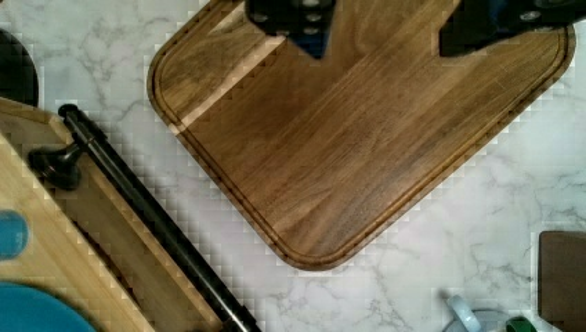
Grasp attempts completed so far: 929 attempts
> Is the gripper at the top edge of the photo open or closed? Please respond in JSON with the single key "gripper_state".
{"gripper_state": "open"}
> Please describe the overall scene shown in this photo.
A brown wooden board with rounded corners and a groove around its edge lies on a white, marble-patterned surface, with dark gripper fingers above it. To the left is a light wooden object with a long black bar and a black knob, along with blue items at the edge. At the lower right are a dark brown item and part of a pale, cup-like object with something green.
> Looking at this photo, what's the depth of the spot at pixel (50, 177) in inches?
14.8 inches
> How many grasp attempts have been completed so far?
929 attempts
> Is the walnut cutting board at (346, 139) nearer to the camera than the handle at (151, 213), or the other way round?
The handle
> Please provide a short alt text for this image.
A robot gripper is positioned above a wooden board on a marble-patterned surface.
